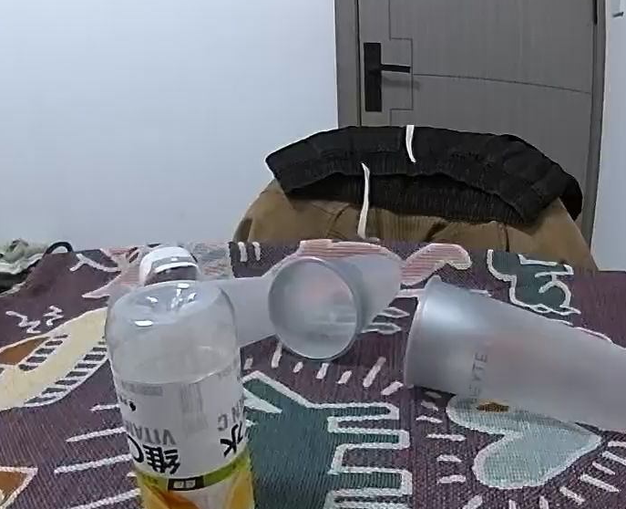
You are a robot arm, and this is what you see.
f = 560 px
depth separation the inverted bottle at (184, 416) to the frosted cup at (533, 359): 125mm
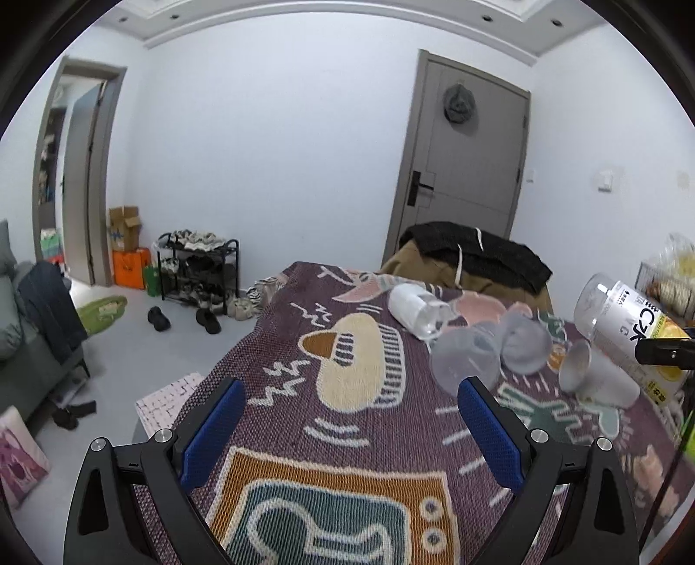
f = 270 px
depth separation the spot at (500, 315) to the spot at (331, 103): 862mm
